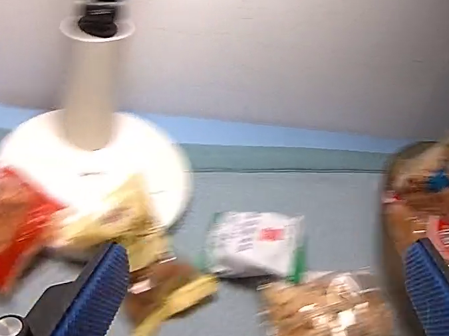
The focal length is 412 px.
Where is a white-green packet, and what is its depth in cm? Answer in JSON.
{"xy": [257, 244], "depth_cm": 26.9}
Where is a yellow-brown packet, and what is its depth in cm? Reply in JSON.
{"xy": [164, 291], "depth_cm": 22.6}
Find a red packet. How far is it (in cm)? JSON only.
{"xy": [1, 231], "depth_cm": 20.0}
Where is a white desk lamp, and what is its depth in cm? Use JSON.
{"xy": [94, 85], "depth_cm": 28.6}
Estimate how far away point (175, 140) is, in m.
0.360
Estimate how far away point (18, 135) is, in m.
0.279
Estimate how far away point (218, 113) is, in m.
0.434
